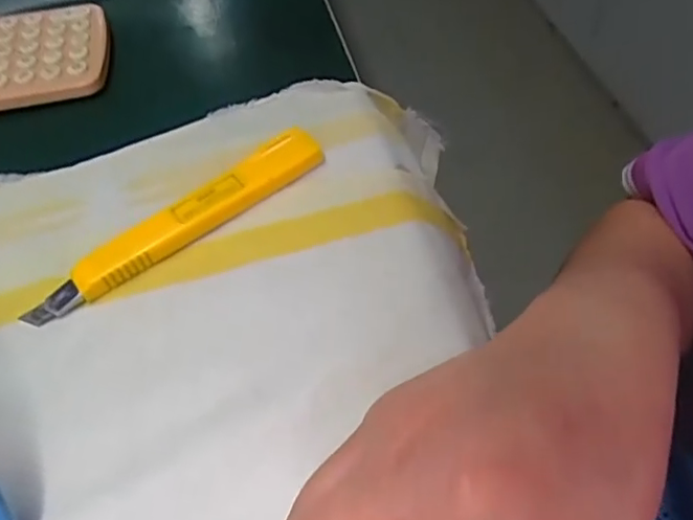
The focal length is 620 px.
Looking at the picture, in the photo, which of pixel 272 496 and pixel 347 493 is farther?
pixel 272 496

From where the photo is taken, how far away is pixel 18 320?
251 millimetres

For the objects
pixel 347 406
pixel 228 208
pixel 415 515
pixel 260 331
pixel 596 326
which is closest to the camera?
pixel 415 515

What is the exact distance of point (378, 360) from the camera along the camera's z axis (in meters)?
0.217

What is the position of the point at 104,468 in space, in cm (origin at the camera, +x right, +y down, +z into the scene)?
(-7.8, 6.8, 21.0)

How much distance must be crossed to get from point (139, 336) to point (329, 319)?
7.2 centimetres

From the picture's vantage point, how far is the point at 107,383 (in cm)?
22.9

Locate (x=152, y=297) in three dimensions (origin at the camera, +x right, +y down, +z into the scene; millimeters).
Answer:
(-76, 15, 250)

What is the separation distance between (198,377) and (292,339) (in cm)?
3.5

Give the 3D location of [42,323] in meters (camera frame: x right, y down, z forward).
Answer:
(-0.116, 0.025, 0.248)

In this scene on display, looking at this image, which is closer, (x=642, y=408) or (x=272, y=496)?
(x=642, y=408)

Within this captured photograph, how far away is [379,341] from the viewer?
0.222 metres

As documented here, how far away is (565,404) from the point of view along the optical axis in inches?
6.13

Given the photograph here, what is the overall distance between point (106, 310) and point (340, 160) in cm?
11.5

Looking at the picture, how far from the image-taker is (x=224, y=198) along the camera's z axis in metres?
0.265

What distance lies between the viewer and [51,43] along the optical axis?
342 mm

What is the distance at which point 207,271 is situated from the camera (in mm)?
258

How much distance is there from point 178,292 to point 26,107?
0.151m

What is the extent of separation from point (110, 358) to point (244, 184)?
86 millimetres

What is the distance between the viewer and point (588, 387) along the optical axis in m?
0.161

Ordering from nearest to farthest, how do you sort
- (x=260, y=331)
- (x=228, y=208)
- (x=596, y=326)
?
1. (x=596, y=326)
2. (x=260, y=331)
3. (x=228, y=208)

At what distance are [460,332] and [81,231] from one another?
0.550ft

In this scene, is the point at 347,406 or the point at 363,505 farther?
the point at 347,406
